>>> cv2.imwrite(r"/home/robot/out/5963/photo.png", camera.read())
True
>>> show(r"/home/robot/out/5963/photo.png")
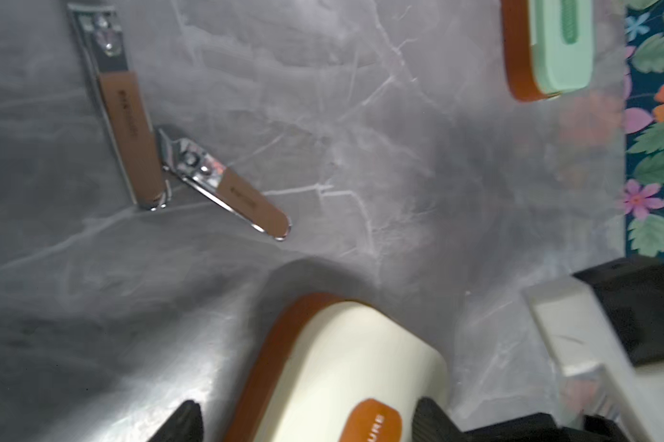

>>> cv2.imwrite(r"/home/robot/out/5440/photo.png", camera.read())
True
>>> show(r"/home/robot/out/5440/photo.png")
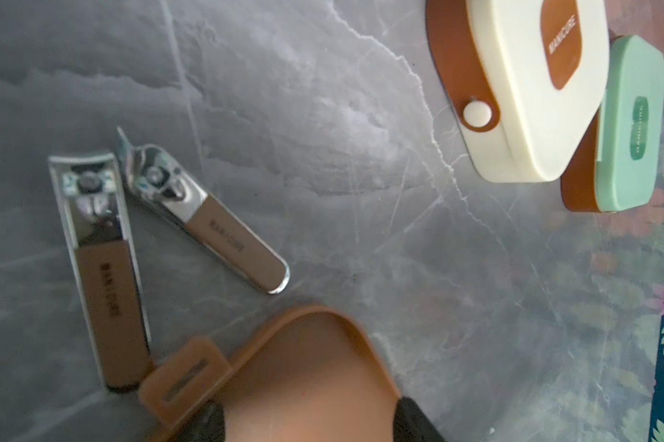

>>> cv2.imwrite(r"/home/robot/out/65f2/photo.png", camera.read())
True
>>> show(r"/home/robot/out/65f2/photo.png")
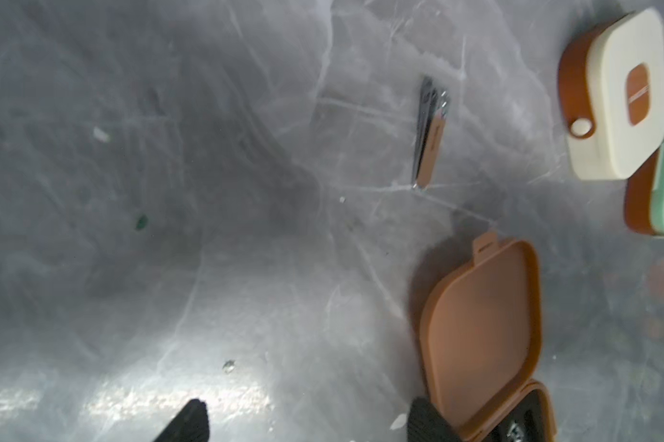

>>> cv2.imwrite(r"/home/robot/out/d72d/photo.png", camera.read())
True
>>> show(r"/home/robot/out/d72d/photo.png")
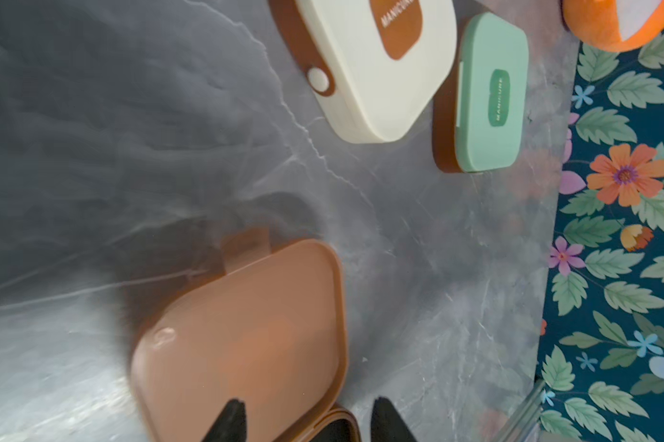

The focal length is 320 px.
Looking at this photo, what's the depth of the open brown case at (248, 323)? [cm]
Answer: Approx. 16.0 cm
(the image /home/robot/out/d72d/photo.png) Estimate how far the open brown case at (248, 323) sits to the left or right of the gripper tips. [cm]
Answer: Left 3.3 cm
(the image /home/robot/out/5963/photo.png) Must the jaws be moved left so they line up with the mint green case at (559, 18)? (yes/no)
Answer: No
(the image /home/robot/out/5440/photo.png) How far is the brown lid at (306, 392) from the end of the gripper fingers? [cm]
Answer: Approx. 1.6 cm
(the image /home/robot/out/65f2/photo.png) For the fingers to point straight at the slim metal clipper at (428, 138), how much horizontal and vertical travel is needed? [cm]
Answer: Right 6.6 cm and up 5.1 cm
